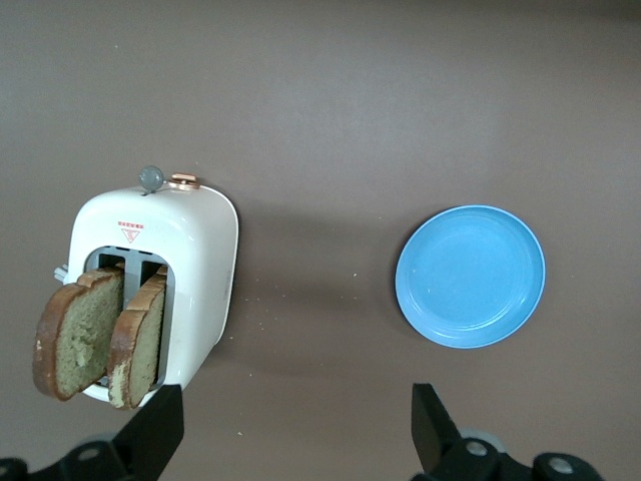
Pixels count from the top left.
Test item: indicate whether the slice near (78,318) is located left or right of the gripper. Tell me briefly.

Left, as far as I can tell.

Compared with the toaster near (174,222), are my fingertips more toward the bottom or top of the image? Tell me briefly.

The fingertips are closer to the bottom edge than the toaster near (174,222).

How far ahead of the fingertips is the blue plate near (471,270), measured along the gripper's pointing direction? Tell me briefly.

The blue plate near (471,270): 36.6 centimeters.

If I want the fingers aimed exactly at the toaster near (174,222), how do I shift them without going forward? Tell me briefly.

Slide 12.9 centimeters to the left and 6.5 centimeters up.

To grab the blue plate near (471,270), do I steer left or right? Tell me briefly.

Looks like right.

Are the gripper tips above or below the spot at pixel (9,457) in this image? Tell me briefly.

The gripper tips appear above the spot at pixel (9,457) in the image.

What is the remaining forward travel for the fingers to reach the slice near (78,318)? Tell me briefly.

16.2 centimeters more.

